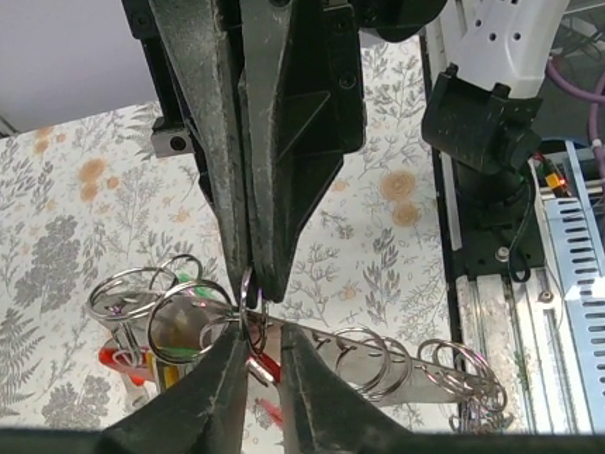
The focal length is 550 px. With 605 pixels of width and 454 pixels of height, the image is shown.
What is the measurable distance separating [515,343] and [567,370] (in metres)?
0.046

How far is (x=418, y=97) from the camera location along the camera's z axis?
26.53 inches

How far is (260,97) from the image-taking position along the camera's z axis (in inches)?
5.48

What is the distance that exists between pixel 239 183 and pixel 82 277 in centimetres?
61.1

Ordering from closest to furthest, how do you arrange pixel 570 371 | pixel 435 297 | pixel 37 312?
pixel 570 371 < pixel 435 297 < pixel 37 312

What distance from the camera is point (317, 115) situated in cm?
17.4

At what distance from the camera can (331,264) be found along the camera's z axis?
1.910 feet

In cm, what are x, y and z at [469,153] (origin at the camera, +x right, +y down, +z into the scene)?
(13.8, -6.0, 46.8)

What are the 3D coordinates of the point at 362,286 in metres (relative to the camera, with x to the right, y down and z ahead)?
(0.060, 0.060, 0.559)

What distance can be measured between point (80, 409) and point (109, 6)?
1.782ft

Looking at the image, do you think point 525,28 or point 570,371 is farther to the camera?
point 570,371

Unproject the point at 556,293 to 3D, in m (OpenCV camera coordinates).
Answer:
(0.226, 0.060, 0.497)

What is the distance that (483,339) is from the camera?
0.495m

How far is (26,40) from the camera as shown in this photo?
81.0 cm

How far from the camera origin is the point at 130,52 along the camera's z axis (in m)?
0.830

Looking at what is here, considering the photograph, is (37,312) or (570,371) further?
(37,312)

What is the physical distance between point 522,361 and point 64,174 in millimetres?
670

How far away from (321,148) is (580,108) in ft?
1.647

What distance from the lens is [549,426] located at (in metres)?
0.439

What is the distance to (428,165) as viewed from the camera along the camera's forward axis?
24.26 inches

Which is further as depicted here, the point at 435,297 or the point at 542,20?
the point at 435,297

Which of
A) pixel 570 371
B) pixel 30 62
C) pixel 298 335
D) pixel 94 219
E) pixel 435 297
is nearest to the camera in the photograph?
pixel 298 335

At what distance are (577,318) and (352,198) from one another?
25.6cm
